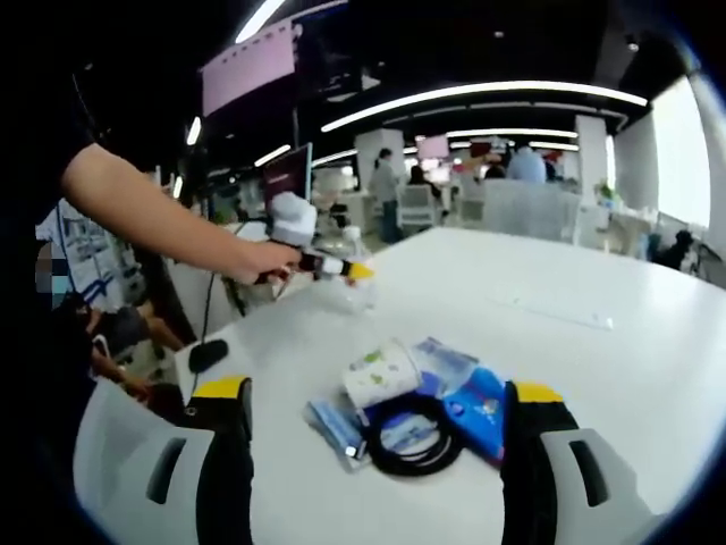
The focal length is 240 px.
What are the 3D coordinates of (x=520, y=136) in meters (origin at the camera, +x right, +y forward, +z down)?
(3.433, 4.186, -3.305)

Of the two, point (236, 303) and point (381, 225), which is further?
point (381, 225)

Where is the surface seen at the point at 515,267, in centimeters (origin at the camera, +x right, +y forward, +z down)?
(41.1, 61.5, -2.8)

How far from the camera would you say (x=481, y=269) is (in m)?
0.631

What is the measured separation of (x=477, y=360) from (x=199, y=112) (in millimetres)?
1069

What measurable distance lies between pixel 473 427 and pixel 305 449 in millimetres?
193

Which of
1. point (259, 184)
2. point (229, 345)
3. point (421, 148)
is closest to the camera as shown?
point (229, 345)

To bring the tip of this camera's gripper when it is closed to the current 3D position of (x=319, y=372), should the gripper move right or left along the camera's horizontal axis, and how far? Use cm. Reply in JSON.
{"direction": "left", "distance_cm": 9.8}

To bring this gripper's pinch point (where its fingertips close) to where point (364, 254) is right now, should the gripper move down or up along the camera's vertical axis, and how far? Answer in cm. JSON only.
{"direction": "up", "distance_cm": 9.8}

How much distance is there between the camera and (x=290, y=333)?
45.8 centimetres

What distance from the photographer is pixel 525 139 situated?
13.572 feet

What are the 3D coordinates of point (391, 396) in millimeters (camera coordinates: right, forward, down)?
(20, 252, 138)

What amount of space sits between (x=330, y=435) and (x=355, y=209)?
4.273 metres

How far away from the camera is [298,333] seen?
45.4 cm

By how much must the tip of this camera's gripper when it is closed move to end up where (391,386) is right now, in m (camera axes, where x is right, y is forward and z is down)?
(0.008, 0.121, 0.067)

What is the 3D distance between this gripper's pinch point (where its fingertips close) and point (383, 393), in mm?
141

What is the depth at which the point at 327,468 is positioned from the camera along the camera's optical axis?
198 mm

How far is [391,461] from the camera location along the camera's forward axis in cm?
19.1

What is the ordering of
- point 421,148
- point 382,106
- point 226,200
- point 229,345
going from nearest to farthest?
point 229,345
point 421,148
point 382,106
point 226,200

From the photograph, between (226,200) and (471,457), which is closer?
(471,457)

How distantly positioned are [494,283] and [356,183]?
5.186 meters

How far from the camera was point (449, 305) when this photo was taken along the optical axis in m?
0.485

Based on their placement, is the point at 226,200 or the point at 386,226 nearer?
the point at 386,226

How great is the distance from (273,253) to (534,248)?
85.5cm

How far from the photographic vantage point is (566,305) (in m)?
0.399

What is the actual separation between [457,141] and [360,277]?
6.044 meters

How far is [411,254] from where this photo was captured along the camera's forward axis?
2.658ft
